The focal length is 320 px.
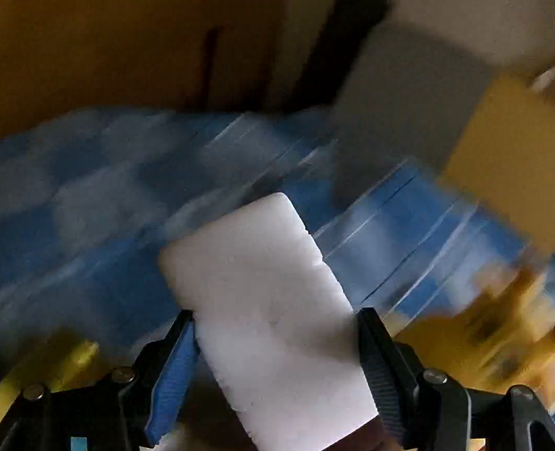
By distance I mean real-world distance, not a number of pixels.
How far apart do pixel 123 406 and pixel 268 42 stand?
4.619 feet

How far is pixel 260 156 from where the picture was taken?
0.64 meters

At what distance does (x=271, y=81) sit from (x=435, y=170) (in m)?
0.88

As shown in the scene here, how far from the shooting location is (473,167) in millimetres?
674

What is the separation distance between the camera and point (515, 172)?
610mm

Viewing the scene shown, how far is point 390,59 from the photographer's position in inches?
29.53

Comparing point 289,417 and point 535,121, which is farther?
point 535,121

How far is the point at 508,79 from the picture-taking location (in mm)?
575

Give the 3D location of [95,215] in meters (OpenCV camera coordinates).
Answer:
(-0.294, -0.016, 0.458)

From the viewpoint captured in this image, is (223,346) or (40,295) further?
(40,295)

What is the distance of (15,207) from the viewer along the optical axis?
0.43 meters

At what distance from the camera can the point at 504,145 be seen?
0.62 m

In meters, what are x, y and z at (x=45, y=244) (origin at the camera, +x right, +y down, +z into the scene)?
(-0.354, 0.029, 0.395)

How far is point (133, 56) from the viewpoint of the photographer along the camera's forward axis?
0.83m

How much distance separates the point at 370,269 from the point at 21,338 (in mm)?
511

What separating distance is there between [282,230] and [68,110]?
96.1 centimetres

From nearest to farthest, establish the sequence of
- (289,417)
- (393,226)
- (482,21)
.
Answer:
1. (289,417)
2. (393,226)
3. (482,21)

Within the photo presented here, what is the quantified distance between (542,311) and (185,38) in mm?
1143

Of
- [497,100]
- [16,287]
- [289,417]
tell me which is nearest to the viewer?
[289,417]

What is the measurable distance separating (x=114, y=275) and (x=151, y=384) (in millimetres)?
370

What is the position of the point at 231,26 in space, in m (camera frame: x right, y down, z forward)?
(-0.172, -0.740, 1.017)

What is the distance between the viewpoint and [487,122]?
632 mm

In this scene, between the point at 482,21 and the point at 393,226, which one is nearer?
the point at 393,226
